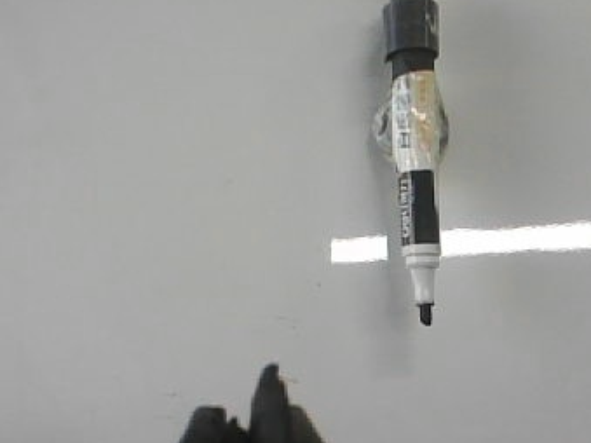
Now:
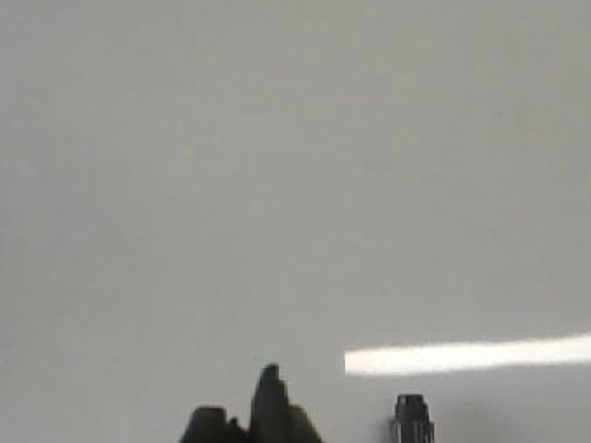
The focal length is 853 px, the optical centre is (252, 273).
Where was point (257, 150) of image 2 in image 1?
out of view
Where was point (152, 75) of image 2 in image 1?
out of view
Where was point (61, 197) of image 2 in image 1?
out of view
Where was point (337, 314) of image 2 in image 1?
out of view
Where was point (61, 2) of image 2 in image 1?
out of view
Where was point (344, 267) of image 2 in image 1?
out of view
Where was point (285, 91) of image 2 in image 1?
out of view
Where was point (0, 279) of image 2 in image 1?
out of view
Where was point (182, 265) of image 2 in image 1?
out of view
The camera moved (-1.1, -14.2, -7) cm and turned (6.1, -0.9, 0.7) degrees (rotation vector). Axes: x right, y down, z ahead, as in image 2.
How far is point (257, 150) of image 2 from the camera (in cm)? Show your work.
Same point in image 1: out of view, so can't triangulate
Depth by eye ≈ 46.1 cm
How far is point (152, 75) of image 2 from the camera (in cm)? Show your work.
Same point in image 1: out of view, so can't triangulate
Depth by eye ≈ 47.1 cm
